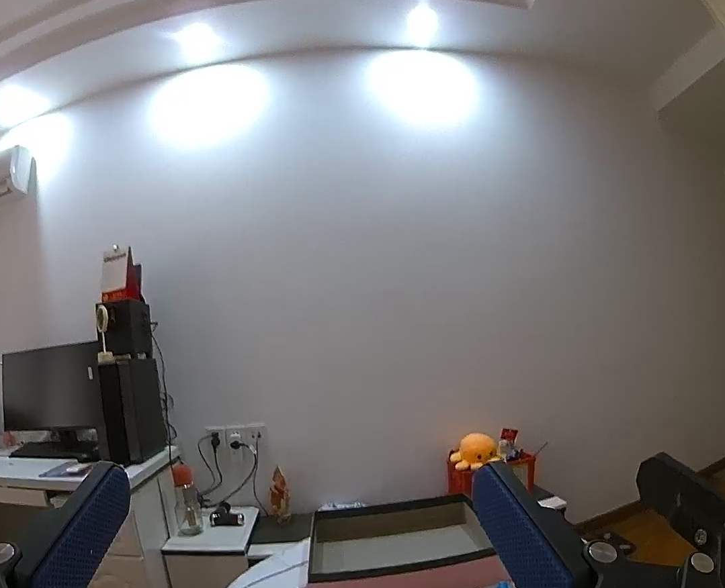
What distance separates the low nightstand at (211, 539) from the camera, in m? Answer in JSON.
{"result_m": 1.164}

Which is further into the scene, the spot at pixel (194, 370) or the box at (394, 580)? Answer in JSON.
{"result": "spot at pixel (194, 370)"}

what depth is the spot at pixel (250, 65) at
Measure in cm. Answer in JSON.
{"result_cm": 183.6}

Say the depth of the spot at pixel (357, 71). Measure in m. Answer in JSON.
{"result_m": 1.889}

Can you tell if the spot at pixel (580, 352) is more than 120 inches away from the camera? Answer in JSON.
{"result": false}

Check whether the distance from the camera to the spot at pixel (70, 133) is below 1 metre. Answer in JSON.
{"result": false}

